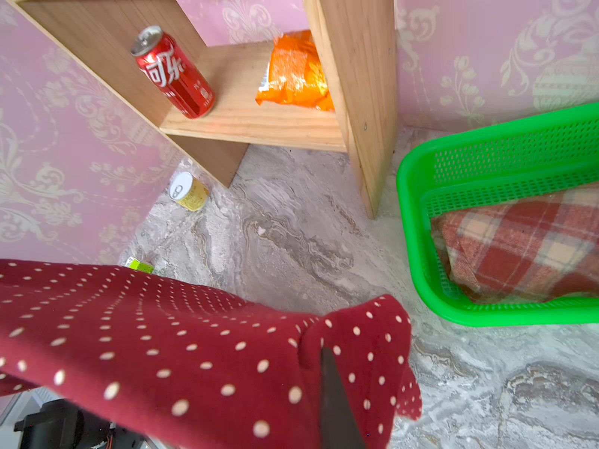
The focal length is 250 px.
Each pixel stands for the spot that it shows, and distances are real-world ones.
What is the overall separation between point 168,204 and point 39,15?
440 millimetres

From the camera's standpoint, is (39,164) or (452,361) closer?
(452,361)

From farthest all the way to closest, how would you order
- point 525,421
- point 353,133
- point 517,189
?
point 517,189 > point 525,421 > point 353,133

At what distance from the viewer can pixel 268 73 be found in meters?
0.329

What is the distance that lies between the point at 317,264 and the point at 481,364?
0.963 ft

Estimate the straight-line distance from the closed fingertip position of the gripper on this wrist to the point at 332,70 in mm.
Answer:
226

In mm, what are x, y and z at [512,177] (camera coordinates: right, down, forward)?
(375, -78, 424)

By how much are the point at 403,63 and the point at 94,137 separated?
72.5cm

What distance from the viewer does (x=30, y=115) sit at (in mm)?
548

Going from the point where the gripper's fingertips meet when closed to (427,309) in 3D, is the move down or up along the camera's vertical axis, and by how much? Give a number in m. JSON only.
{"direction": "down", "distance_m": 0.080}

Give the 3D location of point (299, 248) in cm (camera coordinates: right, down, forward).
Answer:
(0.2, 4.6, 52.8)

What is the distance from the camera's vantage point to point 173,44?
0.374 meters

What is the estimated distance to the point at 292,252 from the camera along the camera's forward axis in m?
0.530

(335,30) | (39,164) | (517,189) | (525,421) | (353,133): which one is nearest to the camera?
(335,30)

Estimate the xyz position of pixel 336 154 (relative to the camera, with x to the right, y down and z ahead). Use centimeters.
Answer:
(8.9, -15.4, 58.5)

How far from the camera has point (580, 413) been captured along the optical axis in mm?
303

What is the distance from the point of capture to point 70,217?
0.651 m

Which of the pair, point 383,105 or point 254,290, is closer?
point 383,105

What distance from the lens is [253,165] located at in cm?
66.8

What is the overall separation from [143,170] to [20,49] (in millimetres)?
312

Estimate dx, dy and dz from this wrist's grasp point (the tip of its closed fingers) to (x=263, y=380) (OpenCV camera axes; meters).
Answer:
(-0.016, -0.005, -0.018)

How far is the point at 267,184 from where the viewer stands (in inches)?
24.64

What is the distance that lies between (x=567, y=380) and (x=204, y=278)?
0.631 m

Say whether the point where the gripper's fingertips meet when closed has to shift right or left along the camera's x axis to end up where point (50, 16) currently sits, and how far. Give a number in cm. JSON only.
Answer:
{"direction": "left", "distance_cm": 33.5}

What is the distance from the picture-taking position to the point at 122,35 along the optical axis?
42.4 cm

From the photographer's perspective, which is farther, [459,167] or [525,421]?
[459,167]

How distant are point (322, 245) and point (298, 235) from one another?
5.9 cm
